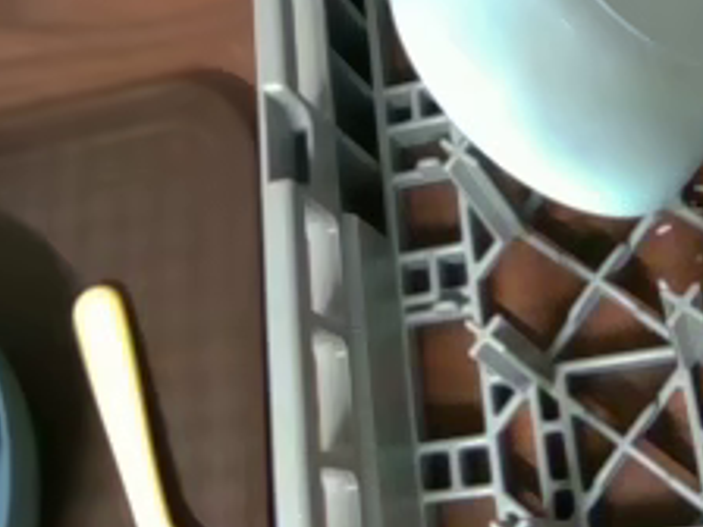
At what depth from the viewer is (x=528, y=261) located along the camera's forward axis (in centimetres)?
36.2

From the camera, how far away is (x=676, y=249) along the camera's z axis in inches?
13.62

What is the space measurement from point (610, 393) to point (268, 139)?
140 mm

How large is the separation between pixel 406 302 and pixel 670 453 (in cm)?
10.2

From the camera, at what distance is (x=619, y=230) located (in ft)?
1.16

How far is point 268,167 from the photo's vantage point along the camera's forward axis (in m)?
0.30

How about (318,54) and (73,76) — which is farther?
(73,76)

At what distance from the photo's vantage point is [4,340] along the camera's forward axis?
1.438 feet

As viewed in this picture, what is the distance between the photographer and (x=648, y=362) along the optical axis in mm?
333

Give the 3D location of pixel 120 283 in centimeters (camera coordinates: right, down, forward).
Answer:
(-9.4, 0.7, 42.5)

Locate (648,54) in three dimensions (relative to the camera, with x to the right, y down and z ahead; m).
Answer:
(0.081, -0.057, 0.270)

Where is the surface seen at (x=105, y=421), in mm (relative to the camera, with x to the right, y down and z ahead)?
(-96, 61, 411)

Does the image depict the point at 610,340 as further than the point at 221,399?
No

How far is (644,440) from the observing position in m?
0.33

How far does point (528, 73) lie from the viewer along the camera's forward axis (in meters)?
0.28

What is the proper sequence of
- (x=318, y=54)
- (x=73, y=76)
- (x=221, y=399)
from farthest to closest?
(x=73, y=76) → (x=221, y=399) → (x=318, y=54)

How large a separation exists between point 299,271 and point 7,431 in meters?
0.15

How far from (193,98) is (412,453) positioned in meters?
0.18

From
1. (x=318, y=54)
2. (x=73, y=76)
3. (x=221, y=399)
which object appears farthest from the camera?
(x=73, y=76)

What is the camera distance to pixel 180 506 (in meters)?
0.39

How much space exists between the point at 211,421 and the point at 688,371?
0.574 ft

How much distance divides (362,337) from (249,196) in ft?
0.35
